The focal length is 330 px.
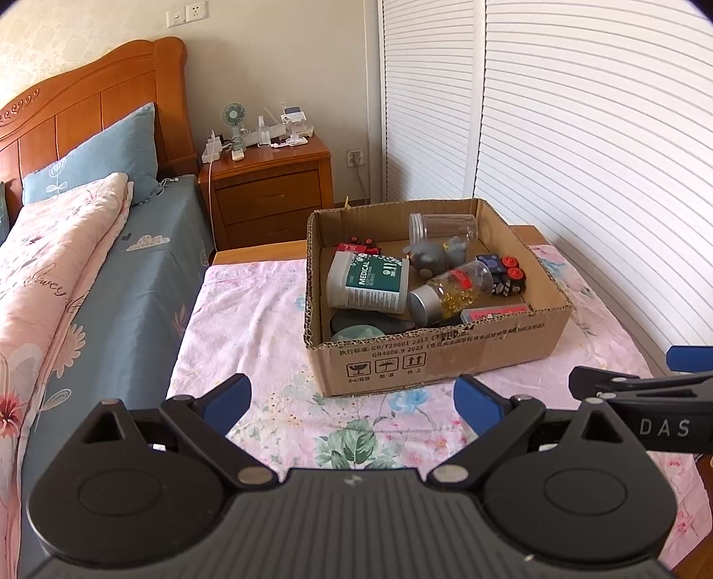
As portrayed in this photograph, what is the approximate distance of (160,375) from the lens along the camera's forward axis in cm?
52.5

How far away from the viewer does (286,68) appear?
114.9 centimetres

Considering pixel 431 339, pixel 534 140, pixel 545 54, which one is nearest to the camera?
pixel 431 339

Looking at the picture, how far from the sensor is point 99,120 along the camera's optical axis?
88.2 cm

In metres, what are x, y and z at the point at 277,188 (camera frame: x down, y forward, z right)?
(-0.388, 1.110, -0.268)

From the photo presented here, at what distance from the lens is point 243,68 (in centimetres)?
108.9

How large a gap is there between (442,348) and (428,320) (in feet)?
0.17

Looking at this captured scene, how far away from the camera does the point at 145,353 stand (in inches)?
19.57

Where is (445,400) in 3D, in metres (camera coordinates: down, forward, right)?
(0.096, 0.295, 0.087)

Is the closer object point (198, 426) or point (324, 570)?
point (324, 570)

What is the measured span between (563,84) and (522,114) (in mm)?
139

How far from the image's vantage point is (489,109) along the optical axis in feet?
2.15

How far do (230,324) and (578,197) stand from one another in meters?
0.62

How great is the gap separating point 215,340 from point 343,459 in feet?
0.69

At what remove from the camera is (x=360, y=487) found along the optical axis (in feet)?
0.18

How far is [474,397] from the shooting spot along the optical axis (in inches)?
4.52

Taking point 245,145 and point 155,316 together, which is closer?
point 155,316

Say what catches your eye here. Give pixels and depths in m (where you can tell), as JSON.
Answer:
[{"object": "red toy car", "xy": [358, 246]}, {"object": "cardboard box", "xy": [428, 360], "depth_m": 0.281}, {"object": "blue sheet", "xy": [133, 285], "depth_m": 0.611}, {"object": "clear empty jar", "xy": [443, 227]}, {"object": "wooden nightstand", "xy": [272, 191], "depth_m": 1.114}, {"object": "pink floral cloth", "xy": [249, 320], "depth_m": 0.391}]
